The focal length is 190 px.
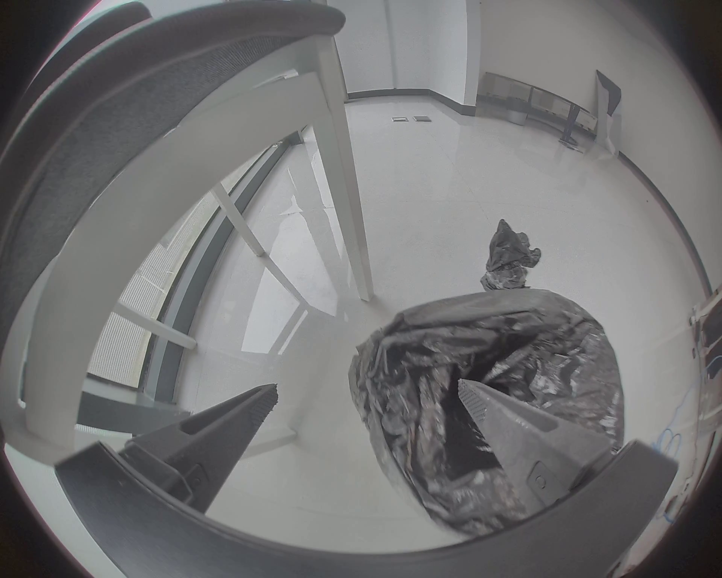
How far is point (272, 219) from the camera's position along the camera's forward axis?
0.640 meters

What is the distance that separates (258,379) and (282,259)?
0.322 m

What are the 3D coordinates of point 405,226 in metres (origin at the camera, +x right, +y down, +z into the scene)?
(0.126, -0.176, 0.527)

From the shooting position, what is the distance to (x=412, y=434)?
0.106 meters

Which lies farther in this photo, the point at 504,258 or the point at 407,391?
the point at 504,258

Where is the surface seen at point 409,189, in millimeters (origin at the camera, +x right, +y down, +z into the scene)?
(169, -346, 619)

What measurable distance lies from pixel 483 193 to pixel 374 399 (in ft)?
2.430

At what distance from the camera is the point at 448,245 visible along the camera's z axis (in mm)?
474

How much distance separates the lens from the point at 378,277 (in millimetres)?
454

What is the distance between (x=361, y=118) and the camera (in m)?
1.220

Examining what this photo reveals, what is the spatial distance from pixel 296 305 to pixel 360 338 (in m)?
0.173

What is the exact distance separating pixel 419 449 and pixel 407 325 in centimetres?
8.5

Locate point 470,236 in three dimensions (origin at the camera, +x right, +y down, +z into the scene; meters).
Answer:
(0.299, -0.144, 0.481)

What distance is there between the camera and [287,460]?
27.9 cm

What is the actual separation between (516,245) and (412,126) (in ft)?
4.024

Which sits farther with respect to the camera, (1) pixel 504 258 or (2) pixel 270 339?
(2) pixel 270 339

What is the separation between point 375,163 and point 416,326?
2.754 ft

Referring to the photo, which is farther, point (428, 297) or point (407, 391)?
point (428, 297)

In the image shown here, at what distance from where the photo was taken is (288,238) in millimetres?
572

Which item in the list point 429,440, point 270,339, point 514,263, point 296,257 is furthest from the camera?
point 296,257

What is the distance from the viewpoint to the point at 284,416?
0.324 meters

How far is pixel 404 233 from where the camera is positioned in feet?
1.687

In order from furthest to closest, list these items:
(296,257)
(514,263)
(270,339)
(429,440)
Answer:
(296,257)
(270,339)
(514,263)
(429,440)
